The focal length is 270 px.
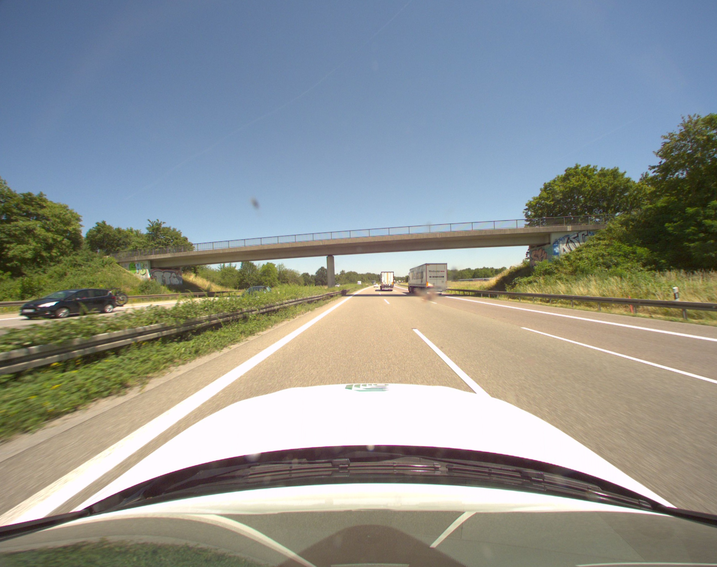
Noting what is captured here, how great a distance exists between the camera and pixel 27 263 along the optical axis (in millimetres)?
33062

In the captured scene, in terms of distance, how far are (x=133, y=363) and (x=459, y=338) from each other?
7149 millimetres

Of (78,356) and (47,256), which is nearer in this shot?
(78,356)

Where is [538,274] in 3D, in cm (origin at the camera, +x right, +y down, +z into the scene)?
(1779, -75, 2722)

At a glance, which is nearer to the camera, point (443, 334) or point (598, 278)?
point (443, 334)

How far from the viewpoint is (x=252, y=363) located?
518 cm

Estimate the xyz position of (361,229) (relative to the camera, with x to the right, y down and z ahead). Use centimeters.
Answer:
(-27, -629, 3272)

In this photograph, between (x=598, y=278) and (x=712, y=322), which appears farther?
(x=598, y=278)

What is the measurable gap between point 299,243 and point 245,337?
27.3 m

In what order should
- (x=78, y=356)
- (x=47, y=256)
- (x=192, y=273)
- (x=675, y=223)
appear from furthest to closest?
(x=192, y=273) → (x=47, y=256) → (x=675, y=223) → (x=78, y=356)

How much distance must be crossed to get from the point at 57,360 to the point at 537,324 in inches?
490

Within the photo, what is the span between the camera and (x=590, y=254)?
2416 cm

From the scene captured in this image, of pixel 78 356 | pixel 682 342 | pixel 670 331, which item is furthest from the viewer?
pixel 670 331

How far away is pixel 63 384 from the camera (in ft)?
11.9

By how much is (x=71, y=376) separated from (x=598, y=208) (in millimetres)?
49848

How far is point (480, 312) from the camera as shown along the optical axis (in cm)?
1375

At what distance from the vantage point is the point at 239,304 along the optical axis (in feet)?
30.1

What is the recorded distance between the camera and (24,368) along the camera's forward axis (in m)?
3.69

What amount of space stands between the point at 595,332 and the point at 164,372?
11171 mm

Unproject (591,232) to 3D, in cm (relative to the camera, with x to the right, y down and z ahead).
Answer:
(2437, -524, 2870)

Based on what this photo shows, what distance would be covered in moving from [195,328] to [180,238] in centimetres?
5203

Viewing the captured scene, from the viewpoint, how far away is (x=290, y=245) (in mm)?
34106

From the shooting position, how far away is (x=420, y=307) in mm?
16936
